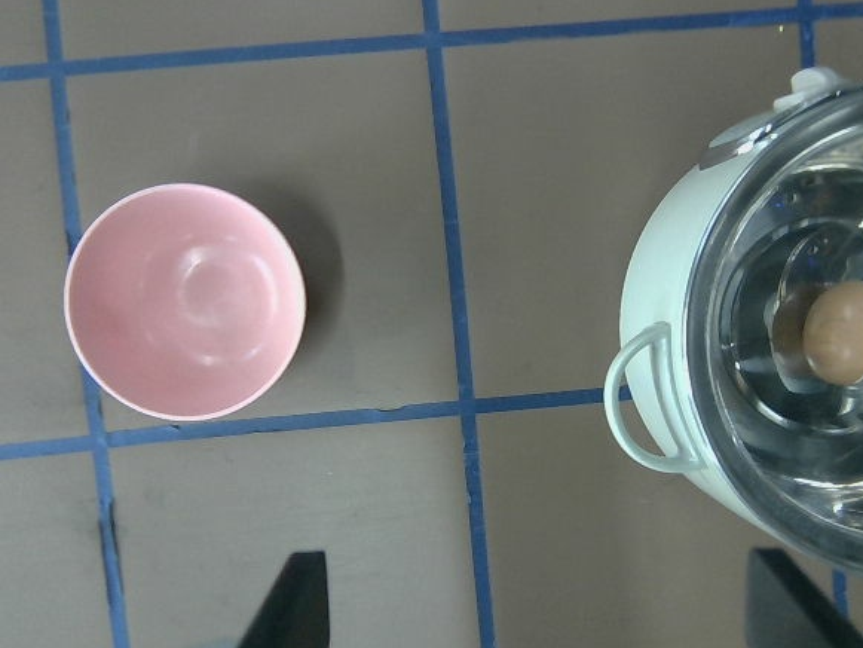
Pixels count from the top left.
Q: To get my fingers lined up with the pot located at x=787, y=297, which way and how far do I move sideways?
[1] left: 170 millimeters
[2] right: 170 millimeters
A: 2
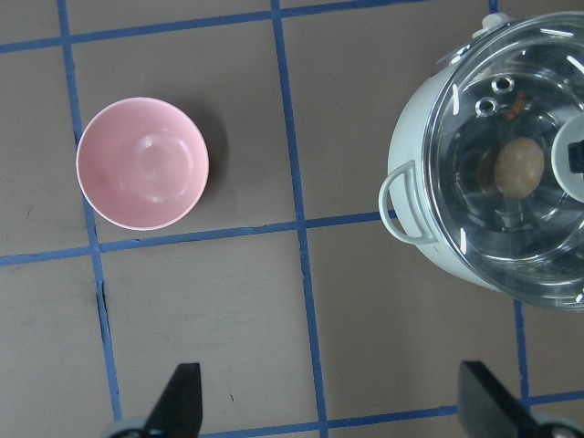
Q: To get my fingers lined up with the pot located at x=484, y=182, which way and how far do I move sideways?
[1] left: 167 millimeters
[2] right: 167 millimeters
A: 2
